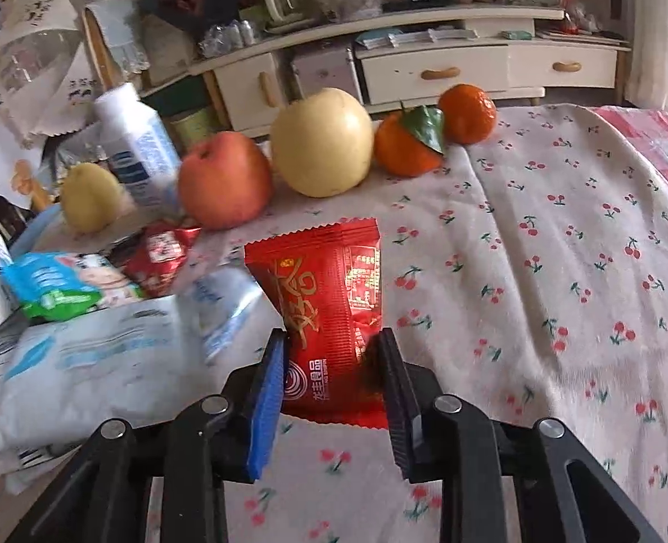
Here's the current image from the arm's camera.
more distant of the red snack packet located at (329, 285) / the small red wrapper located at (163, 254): the small red wrapper
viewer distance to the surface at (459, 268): 19 cm
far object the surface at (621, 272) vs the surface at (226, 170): the surface at (226, 170)
